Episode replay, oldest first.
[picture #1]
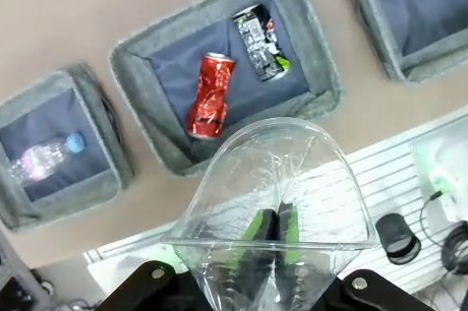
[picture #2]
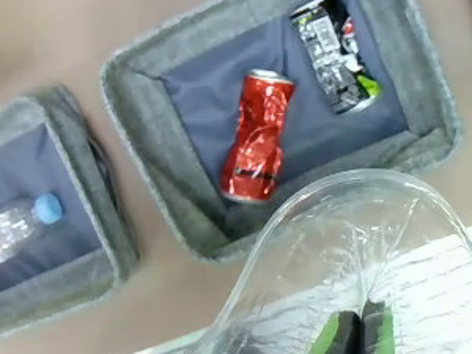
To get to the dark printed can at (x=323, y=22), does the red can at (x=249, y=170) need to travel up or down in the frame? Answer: up
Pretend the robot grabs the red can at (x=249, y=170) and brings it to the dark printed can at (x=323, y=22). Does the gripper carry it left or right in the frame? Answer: right
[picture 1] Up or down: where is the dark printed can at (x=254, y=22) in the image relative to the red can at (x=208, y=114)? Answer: up
